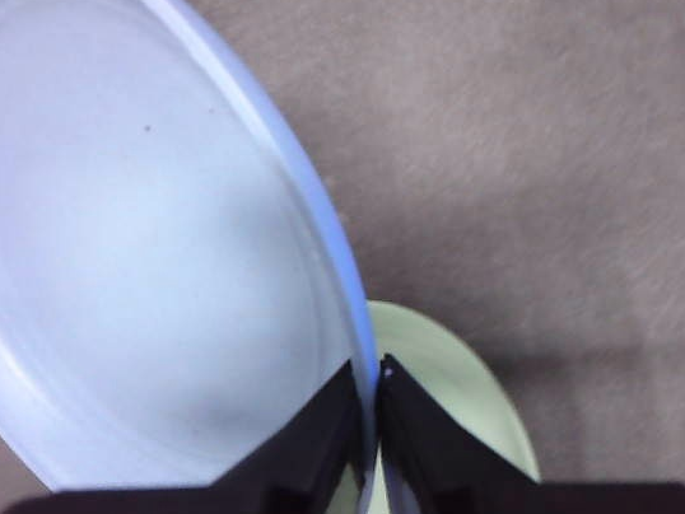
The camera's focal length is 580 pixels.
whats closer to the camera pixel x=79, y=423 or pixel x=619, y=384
pixel x=79, y=423

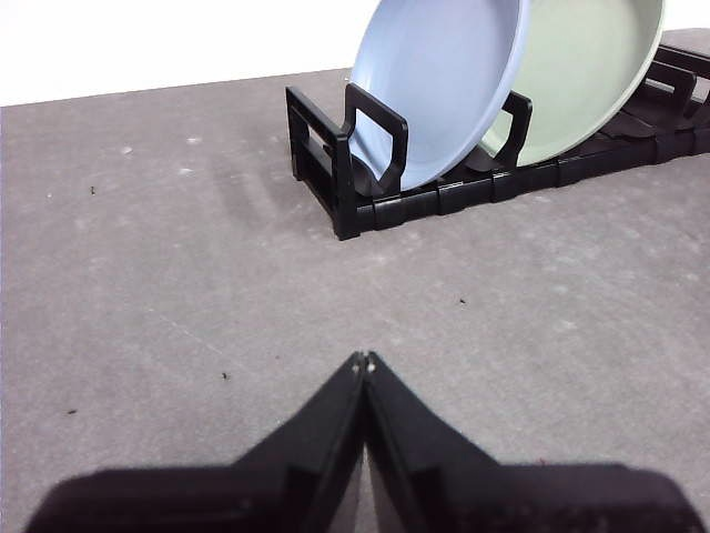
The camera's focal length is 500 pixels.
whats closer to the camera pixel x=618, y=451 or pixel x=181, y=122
pixel x=618, y=451

